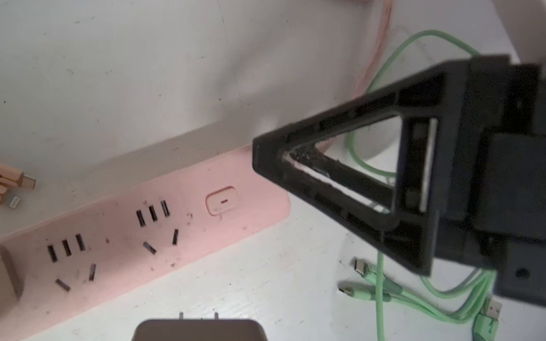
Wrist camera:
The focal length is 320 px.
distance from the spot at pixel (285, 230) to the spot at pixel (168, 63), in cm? 12.1cm
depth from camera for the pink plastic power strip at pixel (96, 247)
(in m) 0.136m
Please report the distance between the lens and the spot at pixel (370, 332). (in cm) 24.1cm
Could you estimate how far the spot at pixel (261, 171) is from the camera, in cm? 15.8cm
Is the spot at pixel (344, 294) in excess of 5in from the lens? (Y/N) Y
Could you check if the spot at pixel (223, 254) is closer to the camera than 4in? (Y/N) N
